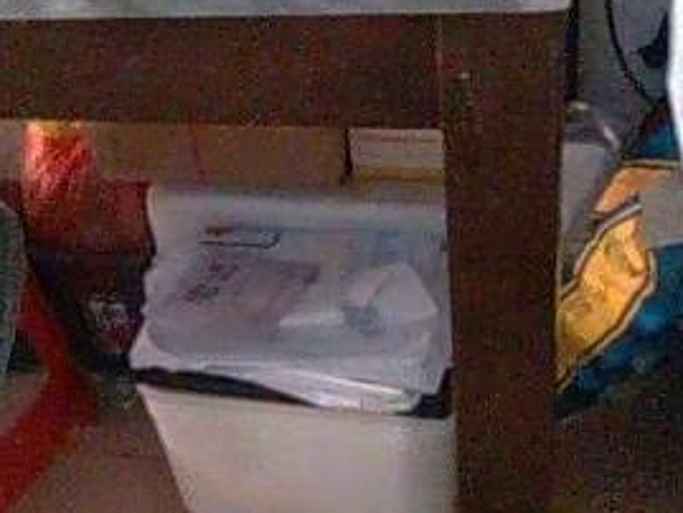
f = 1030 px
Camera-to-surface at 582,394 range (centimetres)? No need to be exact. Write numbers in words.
one hundred four centimetres
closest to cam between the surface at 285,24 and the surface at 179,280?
the surface at 285,24
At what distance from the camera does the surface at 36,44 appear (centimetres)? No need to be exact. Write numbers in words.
fifty-four centimetres
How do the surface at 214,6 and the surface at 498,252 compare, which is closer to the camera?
the surface at 214,6
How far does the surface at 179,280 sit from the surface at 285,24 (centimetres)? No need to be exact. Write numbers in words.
sixty-two centimetres
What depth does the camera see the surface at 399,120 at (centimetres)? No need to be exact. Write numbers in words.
fifty-five centimetres
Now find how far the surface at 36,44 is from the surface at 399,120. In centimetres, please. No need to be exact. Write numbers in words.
twenty centimetres
